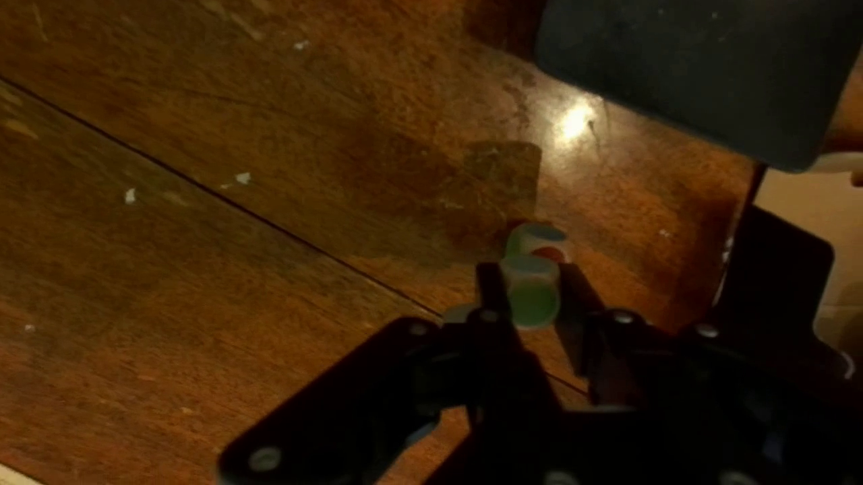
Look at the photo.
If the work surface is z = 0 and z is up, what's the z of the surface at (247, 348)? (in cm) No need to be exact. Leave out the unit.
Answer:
0
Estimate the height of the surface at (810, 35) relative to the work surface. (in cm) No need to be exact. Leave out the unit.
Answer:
2
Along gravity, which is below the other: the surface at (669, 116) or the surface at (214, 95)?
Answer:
surface at (214, 95)
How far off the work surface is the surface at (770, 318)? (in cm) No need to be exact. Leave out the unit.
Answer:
3
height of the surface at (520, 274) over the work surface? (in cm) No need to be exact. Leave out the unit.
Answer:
4
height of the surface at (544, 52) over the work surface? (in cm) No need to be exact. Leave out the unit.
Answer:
3
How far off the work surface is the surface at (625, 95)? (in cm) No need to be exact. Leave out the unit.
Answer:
3
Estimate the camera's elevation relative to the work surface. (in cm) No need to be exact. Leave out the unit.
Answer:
17
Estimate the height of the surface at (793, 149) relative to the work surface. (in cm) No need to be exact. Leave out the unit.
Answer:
3
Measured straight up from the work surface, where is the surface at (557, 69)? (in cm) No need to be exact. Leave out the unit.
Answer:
3
